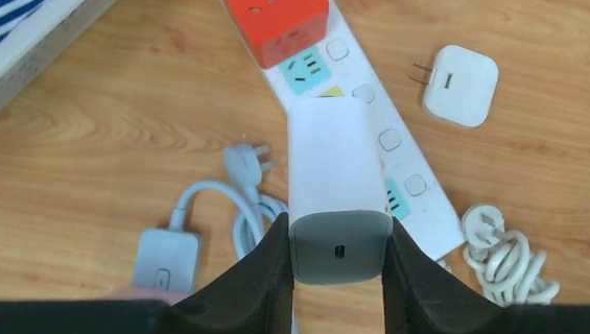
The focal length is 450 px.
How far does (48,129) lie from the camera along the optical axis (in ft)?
1.259

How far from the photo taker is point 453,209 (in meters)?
0.354

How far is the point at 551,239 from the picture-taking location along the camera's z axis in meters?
0.382

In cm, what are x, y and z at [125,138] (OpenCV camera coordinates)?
(-13.7, -2.3, 38.4)

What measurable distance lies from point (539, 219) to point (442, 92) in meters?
0.146

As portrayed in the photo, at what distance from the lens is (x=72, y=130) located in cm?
38.4

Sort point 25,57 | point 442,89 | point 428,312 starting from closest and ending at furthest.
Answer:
1. point 428,312
2. point 25,57
3. point 442,89

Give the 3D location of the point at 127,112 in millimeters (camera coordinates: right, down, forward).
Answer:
(-135, -45, 386)

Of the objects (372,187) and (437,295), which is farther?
(372,187)

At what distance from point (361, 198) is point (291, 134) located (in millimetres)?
30

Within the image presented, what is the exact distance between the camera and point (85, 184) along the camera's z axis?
1.251 ft

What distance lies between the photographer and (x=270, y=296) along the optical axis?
3.39 inches

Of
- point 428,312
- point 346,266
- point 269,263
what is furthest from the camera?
point 346,266

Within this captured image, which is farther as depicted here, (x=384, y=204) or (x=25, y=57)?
(x=25, y=57)

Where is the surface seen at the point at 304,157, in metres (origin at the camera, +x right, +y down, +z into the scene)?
(0.003, -0.003, 0.122)

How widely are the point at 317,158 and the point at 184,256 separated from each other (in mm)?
257

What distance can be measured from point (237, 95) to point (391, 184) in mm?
148

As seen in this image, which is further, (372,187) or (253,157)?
(253,157)

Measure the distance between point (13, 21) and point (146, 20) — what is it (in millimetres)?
96

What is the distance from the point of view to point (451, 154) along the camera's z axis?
386 mm

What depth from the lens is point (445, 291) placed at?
8.3cm

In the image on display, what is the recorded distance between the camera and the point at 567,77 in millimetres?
392

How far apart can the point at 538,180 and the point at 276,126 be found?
23.9 cm
